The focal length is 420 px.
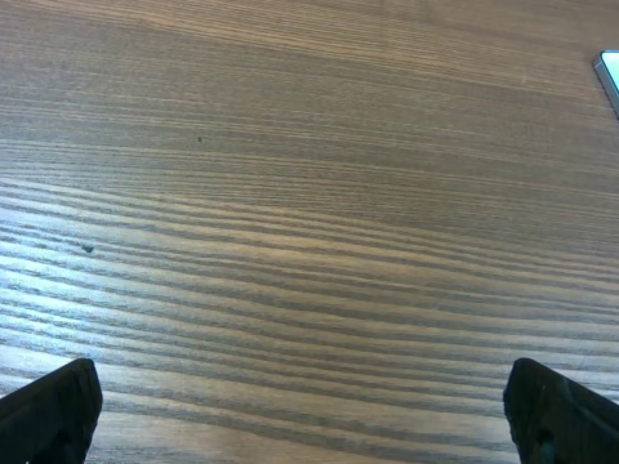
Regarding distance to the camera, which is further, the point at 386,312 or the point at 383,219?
the point at 383,219

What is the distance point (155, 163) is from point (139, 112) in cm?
3.5

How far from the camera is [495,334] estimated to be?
21.7 centimetres

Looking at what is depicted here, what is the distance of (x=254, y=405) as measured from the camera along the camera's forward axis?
18.4 cm

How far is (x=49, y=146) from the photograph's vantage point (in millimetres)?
219

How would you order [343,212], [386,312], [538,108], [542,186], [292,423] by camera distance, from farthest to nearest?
[538,108] → [542,186] → [343,212] → [386,312] → [292,423]

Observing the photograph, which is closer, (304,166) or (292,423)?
(292,423)

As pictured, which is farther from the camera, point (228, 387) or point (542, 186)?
point (542, 186)

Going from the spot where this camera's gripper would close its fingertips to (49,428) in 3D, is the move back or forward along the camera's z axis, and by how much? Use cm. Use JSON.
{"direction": "back", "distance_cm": 1.9}

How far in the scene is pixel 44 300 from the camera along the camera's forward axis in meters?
0.188

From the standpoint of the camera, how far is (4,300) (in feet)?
0.607

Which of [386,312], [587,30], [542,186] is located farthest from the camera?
[587,30]

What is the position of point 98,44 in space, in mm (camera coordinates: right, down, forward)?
(-129, -115, 253)

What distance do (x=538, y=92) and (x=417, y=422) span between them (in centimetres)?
24.4

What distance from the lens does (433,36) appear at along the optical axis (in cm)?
30.5

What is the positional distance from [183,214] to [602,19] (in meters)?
0.378

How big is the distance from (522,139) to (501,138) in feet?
0.053

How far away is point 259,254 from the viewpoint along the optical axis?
214mm

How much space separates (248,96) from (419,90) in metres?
0.114

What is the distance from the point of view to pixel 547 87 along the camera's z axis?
302 millimetres

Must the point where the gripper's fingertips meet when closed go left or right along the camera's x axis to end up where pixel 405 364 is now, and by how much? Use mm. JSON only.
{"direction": "right", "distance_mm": 48}

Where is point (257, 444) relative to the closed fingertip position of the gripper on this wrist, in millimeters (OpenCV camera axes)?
(-21, 57, 83)

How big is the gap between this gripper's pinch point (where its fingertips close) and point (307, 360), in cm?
10.4

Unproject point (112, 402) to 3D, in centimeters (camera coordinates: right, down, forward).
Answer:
(-8.4, 7.3, 17.6)

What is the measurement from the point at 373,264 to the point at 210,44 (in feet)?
0.573

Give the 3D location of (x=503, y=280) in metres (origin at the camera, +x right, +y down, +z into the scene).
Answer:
(0.107, 0.027, 0.231)

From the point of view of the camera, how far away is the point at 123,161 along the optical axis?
22.3cm
